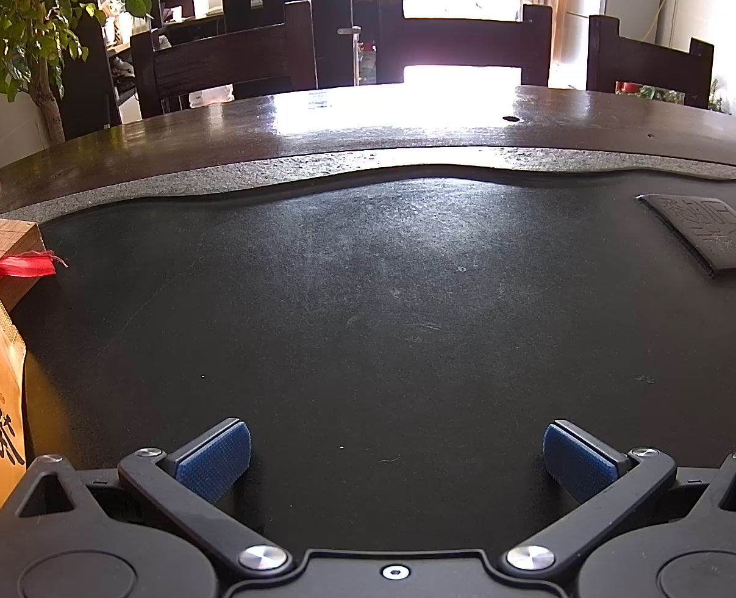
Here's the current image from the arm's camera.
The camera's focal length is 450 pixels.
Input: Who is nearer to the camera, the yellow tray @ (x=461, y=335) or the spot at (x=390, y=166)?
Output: I can't tell, because I don't see any yellow tray.
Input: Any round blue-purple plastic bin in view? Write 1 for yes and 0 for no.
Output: 0
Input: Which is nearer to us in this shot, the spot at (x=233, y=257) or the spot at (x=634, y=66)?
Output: the spot at (x=233, y=257)
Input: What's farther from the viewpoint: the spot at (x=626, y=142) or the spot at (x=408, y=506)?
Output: the spot at (x=626, y=142)
